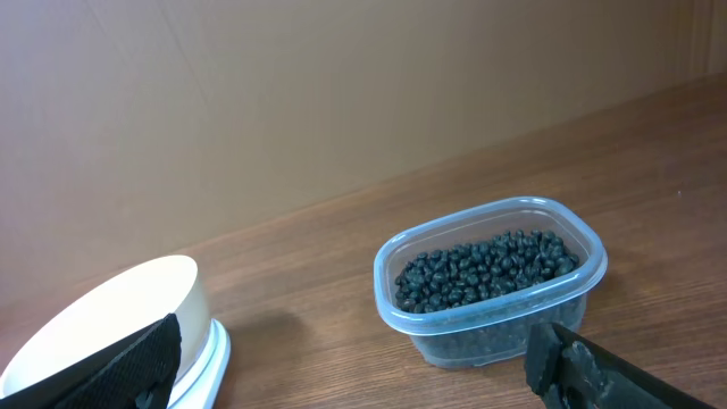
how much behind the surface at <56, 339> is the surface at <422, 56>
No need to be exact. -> 19 cm.
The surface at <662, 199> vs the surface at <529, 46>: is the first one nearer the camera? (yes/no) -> Yes.
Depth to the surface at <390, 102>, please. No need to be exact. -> 57 cm.
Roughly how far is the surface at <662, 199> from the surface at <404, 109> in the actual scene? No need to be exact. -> 35 cm.
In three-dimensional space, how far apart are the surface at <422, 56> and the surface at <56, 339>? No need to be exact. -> 55 cm.
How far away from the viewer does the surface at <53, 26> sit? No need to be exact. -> 52 cm.
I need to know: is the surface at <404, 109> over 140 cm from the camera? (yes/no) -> No.
